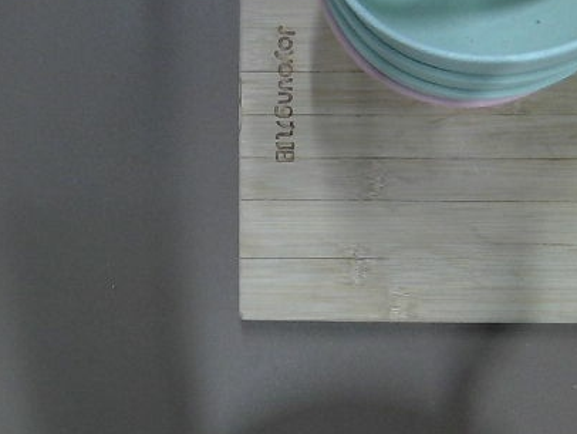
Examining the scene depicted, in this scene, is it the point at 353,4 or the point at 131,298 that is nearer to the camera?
the point at 353,4

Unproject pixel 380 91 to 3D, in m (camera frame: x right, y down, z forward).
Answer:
(0.048, -0.065, 0.349)

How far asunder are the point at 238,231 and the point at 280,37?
105 mm

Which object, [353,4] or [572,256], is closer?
[353,4]

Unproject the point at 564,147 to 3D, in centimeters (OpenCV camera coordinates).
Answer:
(14.3, -3.6, 35.4)

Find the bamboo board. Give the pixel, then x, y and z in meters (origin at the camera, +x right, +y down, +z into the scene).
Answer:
[427,234], at (0.073, 0.009, 0.352)

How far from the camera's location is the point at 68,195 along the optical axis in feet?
1.17

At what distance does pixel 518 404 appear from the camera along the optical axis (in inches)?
14.39

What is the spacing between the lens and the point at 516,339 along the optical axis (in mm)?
365

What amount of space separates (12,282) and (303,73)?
0.20m

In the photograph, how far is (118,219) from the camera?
358 mm

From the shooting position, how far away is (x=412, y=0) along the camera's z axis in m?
0.29

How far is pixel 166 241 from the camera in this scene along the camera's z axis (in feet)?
1.18

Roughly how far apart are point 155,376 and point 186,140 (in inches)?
5.20

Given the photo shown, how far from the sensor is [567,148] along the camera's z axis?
35.4 cm

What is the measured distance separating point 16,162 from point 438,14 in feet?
0.76

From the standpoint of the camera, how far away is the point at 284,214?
350 mm
